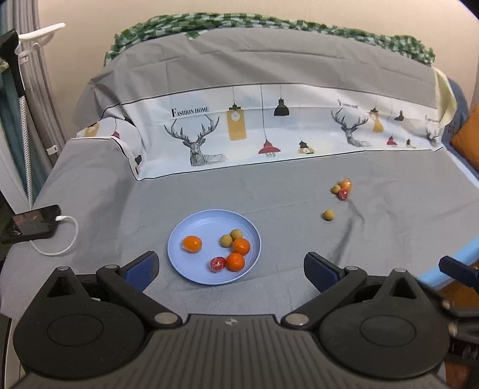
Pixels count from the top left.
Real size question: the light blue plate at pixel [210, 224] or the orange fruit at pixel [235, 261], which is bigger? The light blue plate.
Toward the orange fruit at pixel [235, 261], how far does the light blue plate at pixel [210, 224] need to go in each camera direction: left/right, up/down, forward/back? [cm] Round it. Right: 6 cm, then down: 6 cm, then back: 10 cm.
